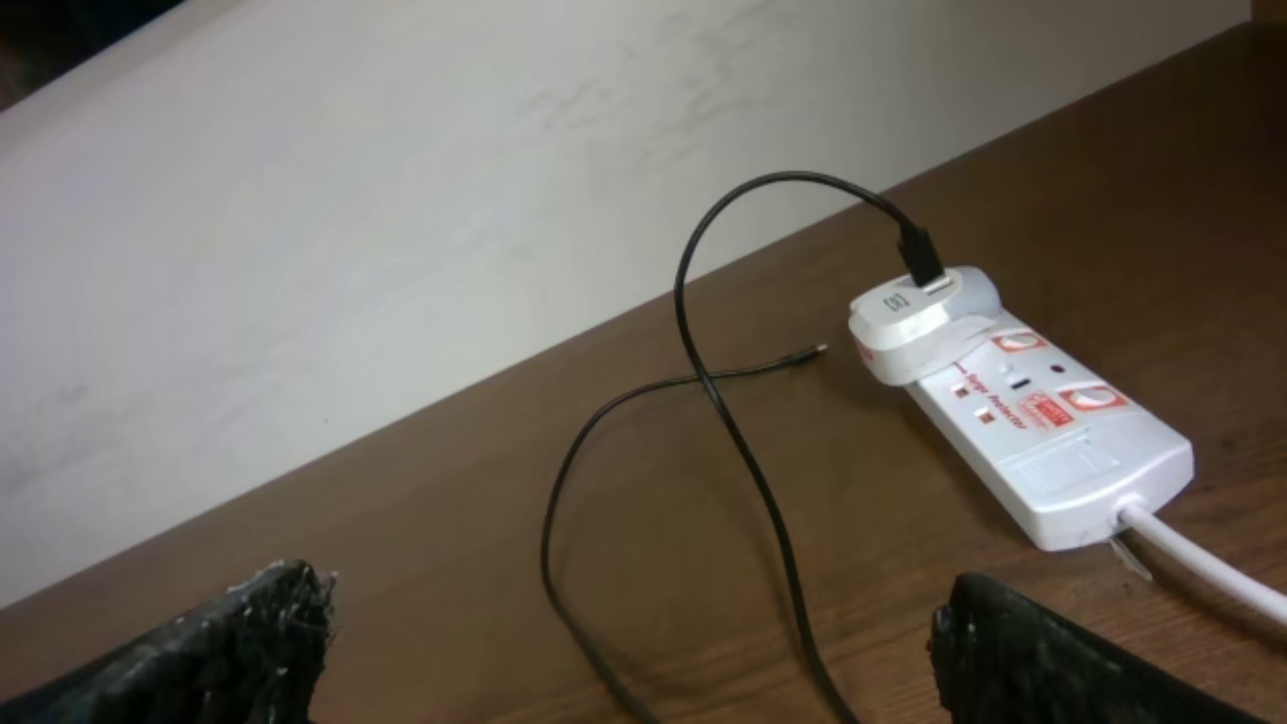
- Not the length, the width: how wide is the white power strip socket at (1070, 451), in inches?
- 2.7 in
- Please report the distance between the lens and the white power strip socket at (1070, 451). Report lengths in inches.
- 10.1 in
